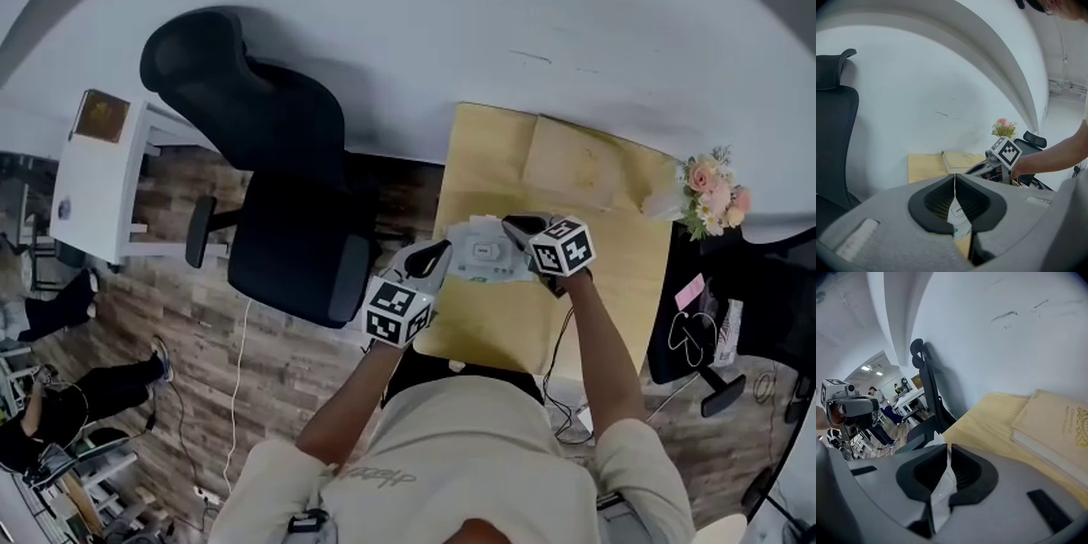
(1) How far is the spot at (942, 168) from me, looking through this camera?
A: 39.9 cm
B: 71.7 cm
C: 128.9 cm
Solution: A
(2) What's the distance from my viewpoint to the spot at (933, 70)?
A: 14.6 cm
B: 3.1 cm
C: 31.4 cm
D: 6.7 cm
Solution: C
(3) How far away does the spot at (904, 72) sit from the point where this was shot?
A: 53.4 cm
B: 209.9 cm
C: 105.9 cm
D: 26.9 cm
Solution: D
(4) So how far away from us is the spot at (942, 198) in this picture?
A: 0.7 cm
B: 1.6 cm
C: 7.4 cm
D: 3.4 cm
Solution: C
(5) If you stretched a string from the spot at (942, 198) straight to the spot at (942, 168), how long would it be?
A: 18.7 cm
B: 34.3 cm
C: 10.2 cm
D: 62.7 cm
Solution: B
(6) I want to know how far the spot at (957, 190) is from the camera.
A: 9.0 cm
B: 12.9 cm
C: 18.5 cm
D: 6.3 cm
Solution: A
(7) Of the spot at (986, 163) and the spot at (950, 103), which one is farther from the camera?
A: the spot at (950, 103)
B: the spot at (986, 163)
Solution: A
